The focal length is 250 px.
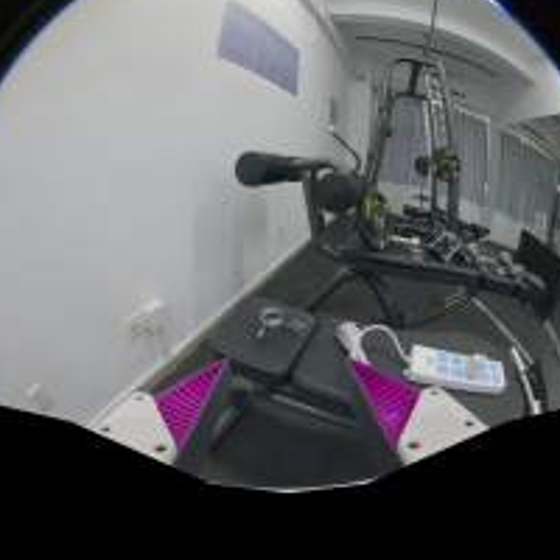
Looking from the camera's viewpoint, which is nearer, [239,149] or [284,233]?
[239,149]

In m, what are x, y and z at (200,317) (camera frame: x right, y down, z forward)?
(-0.419, 0.200, 1.231)

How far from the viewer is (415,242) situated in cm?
99.0

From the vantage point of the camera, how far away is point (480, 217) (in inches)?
129.12

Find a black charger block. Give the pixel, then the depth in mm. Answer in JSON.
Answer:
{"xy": [273, 326], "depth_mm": 659}

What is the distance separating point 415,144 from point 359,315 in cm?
361.6

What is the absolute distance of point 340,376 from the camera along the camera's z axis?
1.654 ft

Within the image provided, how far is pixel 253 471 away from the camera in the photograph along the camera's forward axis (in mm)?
685

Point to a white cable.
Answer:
(351,337)

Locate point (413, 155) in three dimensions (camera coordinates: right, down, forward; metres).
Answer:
(2.319, -2.169, 3.414)

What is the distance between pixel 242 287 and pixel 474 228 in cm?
266.9

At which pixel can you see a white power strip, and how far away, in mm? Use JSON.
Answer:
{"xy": [452, 368], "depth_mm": 450}

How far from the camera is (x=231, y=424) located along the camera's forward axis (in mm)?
845

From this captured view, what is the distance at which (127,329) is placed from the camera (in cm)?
79.2

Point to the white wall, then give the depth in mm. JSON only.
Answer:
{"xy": [116, 183], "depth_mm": 607}

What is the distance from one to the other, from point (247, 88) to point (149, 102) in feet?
2.143

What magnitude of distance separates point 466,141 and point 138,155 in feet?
15.872

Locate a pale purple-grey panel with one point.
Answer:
[261, 43]

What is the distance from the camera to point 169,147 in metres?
0.753

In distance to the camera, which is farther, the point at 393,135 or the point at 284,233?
the point at 393,135

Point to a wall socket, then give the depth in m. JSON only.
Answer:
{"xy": [135, 326], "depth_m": 0.830}

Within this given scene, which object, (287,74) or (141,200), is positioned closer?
(141,200)

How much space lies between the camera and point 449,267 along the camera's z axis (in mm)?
857
